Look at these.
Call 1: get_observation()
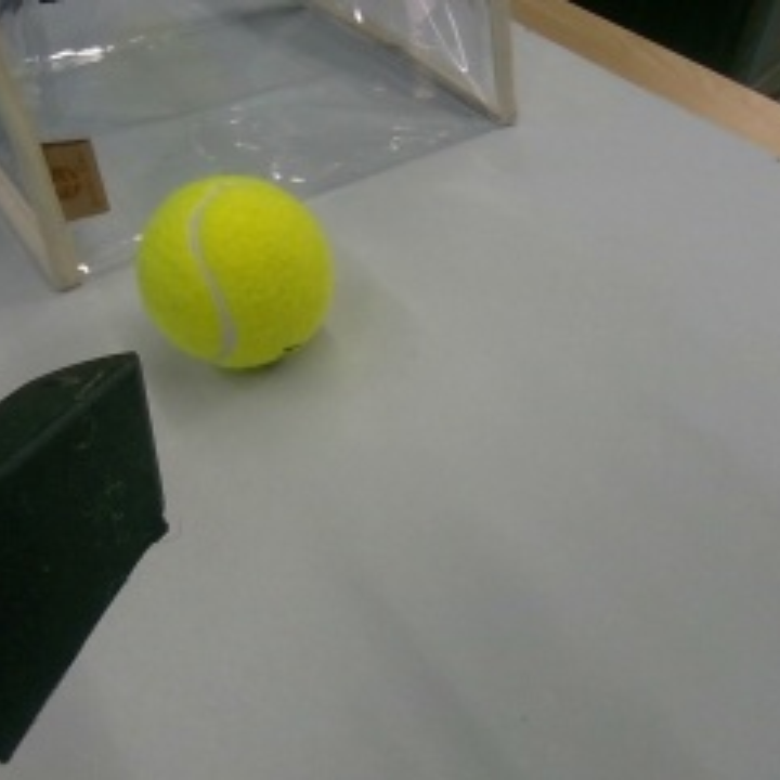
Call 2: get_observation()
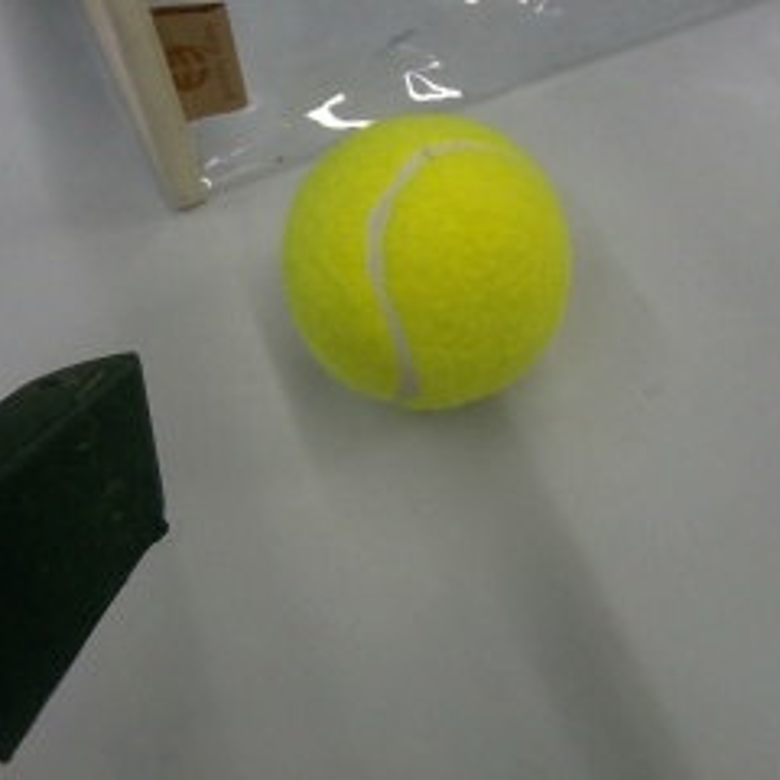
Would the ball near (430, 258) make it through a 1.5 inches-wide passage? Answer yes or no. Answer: no
